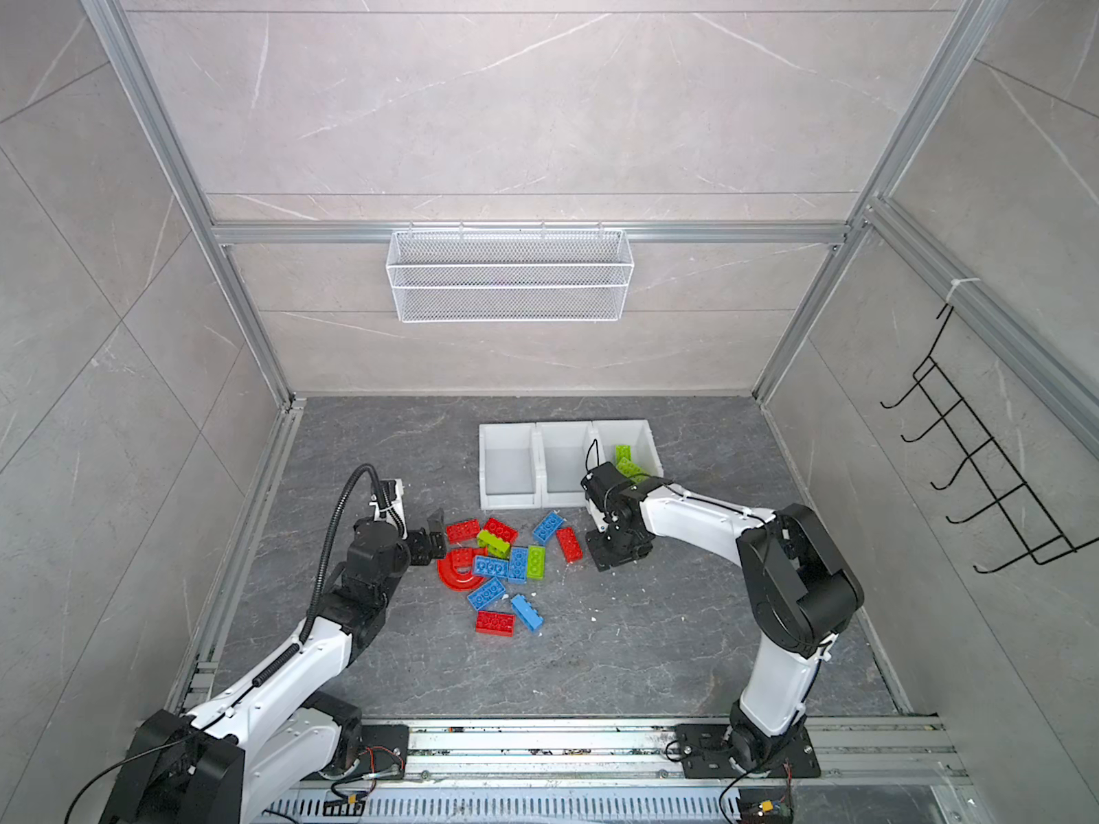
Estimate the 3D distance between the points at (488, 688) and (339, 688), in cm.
24.2
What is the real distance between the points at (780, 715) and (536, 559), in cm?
45.1
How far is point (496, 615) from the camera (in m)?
0.882
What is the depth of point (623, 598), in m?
0.909
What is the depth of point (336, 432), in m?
1.163
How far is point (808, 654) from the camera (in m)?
0.510
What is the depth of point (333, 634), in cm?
58.1
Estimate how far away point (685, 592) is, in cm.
91.5
